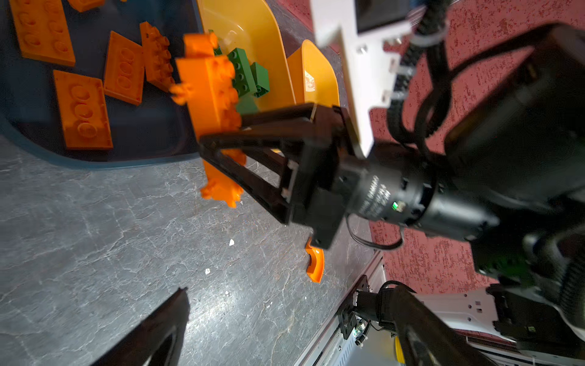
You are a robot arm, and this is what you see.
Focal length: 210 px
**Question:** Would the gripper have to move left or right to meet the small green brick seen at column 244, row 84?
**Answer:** That's left.

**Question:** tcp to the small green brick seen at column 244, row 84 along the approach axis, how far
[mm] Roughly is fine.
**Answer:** Close to 296 mm.

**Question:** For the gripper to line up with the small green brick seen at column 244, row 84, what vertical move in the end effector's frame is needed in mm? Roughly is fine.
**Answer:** Just 69 mm up.

